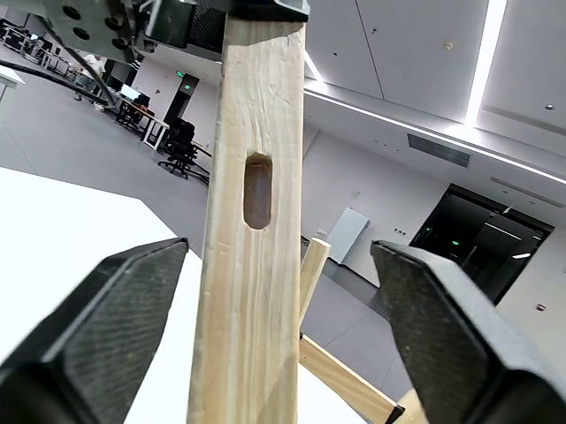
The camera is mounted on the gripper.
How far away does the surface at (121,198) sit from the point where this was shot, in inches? 29.4 in
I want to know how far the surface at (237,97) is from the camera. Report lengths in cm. 10.3 cm
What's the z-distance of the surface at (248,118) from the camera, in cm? 10.2 cm
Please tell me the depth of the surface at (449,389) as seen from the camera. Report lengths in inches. 2.3 in
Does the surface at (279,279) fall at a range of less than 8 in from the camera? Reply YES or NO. YES
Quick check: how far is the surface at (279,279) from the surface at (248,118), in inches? 2.4 in
